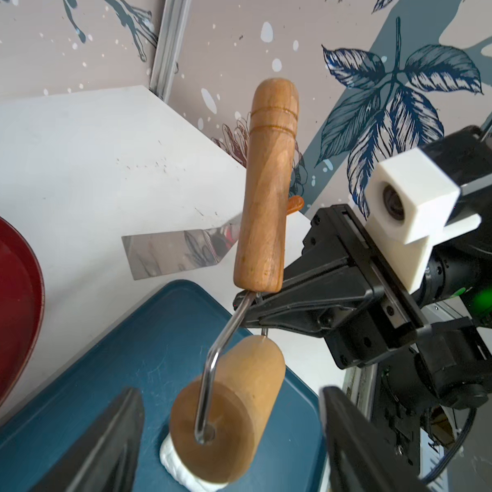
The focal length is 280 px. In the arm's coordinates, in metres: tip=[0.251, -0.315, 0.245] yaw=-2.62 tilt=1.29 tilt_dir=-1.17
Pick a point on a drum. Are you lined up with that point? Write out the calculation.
Drum: at (228, 413)
Where the gripper would land, going straight down: (209, 418)
Gap right in the picture: about 0.007 m
Gap up in the picture: about 0.002 m
Picture right, in the arm's axes = (cos(yaw), sin(yaw)) = (cos(-2.62), sin(-2.62)) = (-0.867, -0.498)
Picture up, in the arm's axes = (-sin(yaw), cos(yaw)) = (0.498, -0.867)
Move = gap right * picture right + gap up * picture up = 0.007 * (-0.867, -0.498) + 0.002 * (0.498, -0.867) = (-0.005, -0.005) m
New position = tip + move = (0.251, -0.315) + (-0.005, -0.005) = (0.246, -0.320) m
Length of the move = sqrt((-0.005)^2 + (-0.005)^2) = 0.007 m
Lined up (within 0.02 m)? 0.007 < 0.02, so yes
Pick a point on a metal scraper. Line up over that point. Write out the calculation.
Metal scraper: at (178, 255)
Where the gripper would land, going straight down: (209, 418)
Gap right in the picture: about 0.003 m
Gap up in the picture: about 0.258 m
Picture right, in the arm's axes = (cos(yaw), sin(yaw)) = (cos(-2.62), sin(-2.62)) = (-0.867, -0.498)
Picture up, in the arm's axes = (-sin(yaw), cos(yaw)) = (0.498, -0.867)
Move = gap right * picture right + gap up * picture up = 0.003 * (-0.867, -0.498) + 0.258 * (0.498, -0.867) = (0.126, -0.225) m
New position = tip + move = (0.251, -0.315) + (0.126, -0.225) = (0.377, -0.540) m
Length of the move = sqrt(0.126^2 + (-0.225)^2) = 0.258 m
Lined up before moving (within 0.02 m)? 0.258 >= 0.02, so no
